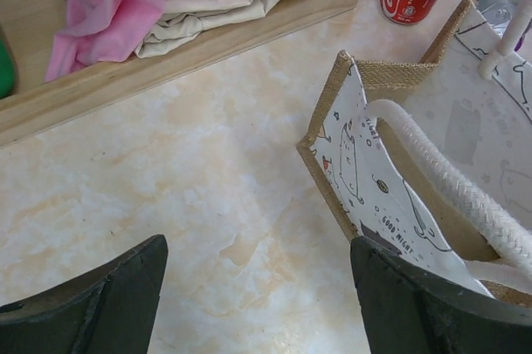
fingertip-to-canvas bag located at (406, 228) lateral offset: Right: 101 mm.
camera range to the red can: 403 mm.
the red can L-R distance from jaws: Right: 174 mm.
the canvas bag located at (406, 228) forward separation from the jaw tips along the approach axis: 56 mm.
